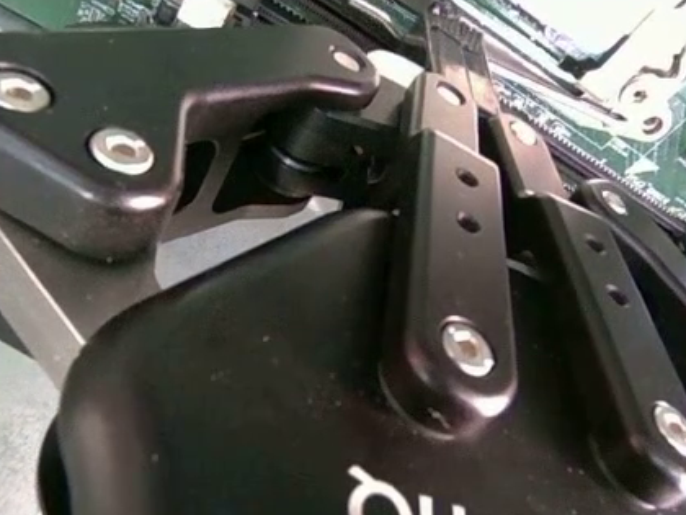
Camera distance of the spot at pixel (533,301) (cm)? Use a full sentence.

The range from the camera to the spot at pixel (533,301) is 8.4 cm.

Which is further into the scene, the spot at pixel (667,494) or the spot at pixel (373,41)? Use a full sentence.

Between the spot at pixel (667,494) and the spot at pixel (373,41), the more distant from the lens is the spot at pixel (373,41).

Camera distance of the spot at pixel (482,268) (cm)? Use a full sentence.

Relative to the camera, the spot at pixel (482,268) sits at a depth of 7.5 cm.

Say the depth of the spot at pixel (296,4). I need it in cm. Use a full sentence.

The spot at pixel (296,4) appears at a camera distance of 14.7 cm.

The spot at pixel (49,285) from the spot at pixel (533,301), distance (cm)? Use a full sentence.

The estimated distance from the spot at pixel (533,301) to the spot at pixel (49,285) is 5.8 cm.

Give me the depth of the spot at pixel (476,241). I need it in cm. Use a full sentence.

The spot at pixel (476,241) is at a depth of 7.9 cm.

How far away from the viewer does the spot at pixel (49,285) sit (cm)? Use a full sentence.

The range from the camera to the spot at pixel (49,285) is 6.8 cm.

